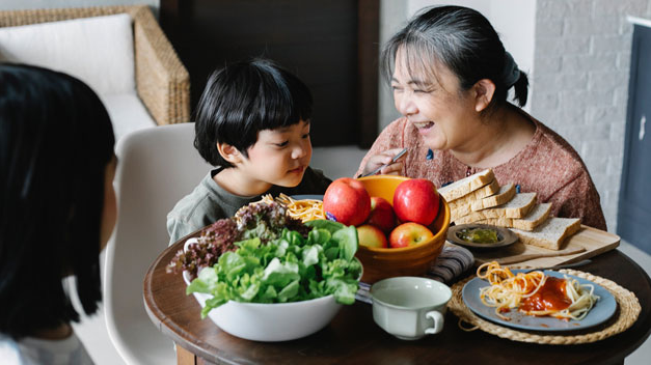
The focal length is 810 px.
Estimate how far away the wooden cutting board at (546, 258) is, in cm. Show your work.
Edges: (479, 264), (610, 232)
Physical size ≈ 23.9 cm
Size in the image = sqrt((610 - 479)^2 + (264 - 232)^2) = 135 px
Distance = focal length * physical size / size in the image = 810 * 23.9 / 135 = 143.4 cm
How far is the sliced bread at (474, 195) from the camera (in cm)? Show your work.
Edges: (453, 208), (498, 185)
Physical size ≈ 10.1 cm
Size in the image = sqrt((498 - 453)^2 + (208 - 185)^2) = 51 px
Distance = focal length * physical size / size in the image = 810 * 10.1 / 51 = 160.4 cm
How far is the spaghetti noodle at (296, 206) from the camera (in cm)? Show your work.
Edges: (258, 201), (323, 210)
Physical size ≈ 11.9 cm
Size in the image = sqrt((323 - 258)^2 + (210 - 201)^2) = 66 px
Distance = focal length * physical size / size in the image = 810 * 11.9 / 66 = 146.0 cm
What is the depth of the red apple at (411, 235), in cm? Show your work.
Edges: (388, 242), (433, 233)
Physical size ≈ 7.2 cm
Size in the image = sqrt((433 - 388)^2 + (242 - 233)^2) = 46 px
Distance = focal length * physical size / size in the image = 810 * 7.2 / 46 = 126.8 cm
